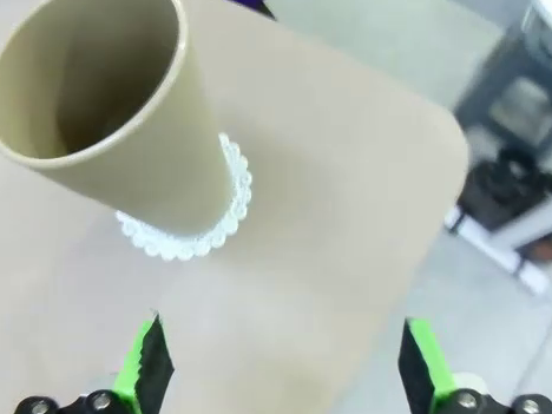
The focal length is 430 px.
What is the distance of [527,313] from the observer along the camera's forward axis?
3.531 feet

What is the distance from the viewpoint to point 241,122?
0.963 feet

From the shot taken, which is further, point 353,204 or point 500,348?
point 500,348

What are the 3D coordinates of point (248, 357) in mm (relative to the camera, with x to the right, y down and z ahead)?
(-17, 94, 255)

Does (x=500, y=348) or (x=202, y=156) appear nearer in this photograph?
(x=202, y=156)

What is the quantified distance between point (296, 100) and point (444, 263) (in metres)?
0.974

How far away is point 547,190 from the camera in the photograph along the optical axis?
850 millimetres

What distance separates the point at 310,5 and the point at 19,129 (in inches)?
57.51

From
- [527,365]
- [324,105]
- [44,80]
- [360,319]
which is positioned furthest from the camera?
[527,365]

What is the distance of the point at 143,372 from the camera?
11.3cm

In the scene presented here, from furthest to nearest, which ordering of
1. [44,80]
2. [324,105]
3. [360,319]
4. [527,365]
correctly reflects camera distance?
1. [527,365]
2. [324,105]
3. [360,319]
4. [44,80]

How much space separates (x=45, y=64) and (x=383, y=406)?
1143 millimetres

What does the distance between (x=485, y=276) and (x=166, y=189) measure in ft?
3.761

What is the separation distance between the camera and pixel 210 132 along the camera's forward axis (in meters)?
0.190

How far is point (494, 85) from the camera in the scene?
967 millimetres

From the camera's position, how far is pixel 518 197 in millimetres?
888

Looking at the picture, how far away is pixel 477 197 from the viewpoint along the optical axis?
0.987 metres

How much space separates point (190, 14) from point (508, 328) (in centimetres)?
116.5

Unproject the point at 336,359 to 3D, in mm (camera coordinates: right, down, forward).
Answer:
(37, 94, 251)

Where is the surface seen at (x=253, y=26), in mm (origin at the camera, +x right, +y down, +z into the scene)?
(-18, -141, 316)

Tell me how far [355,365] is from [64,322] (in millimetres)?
200

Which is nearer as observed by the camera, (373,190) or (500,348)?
(373,190)

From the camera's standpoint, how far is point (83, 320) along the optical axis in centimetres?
26.8
